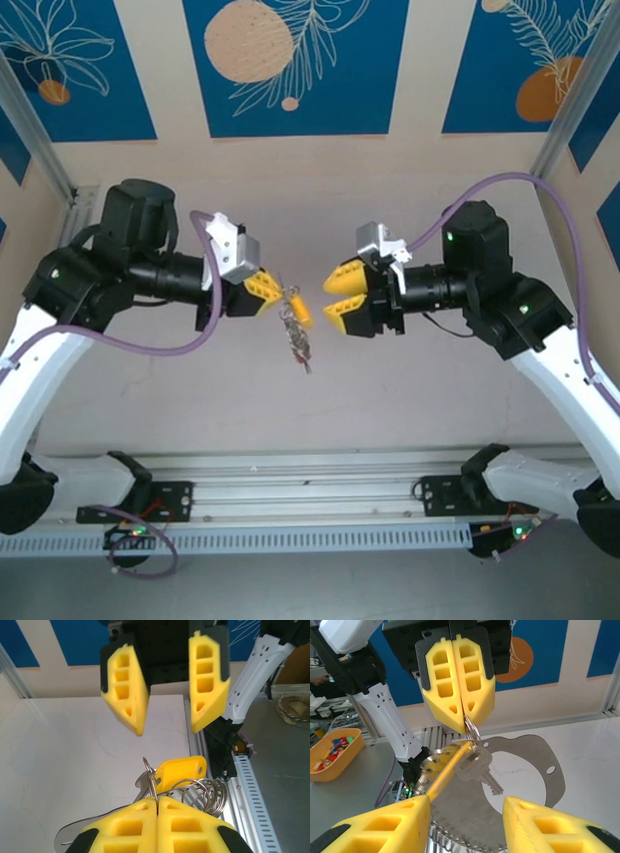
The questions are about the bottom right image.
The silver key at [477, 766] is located 1.4 inches from the end effector's fingertips.
